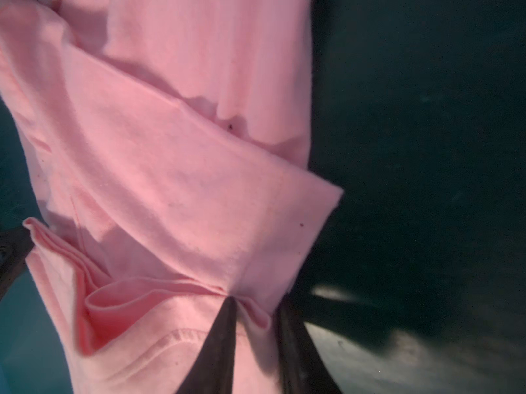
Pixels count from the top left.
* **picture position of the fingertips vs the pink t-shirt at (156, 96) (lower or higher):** Lower.
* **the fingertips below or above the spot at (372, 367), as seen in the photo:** Above.
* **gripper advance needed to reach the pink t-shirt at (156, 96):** 3.3 cm.
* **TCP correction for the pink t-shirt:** Left by 3.7 cm, up by 7.8 cm.
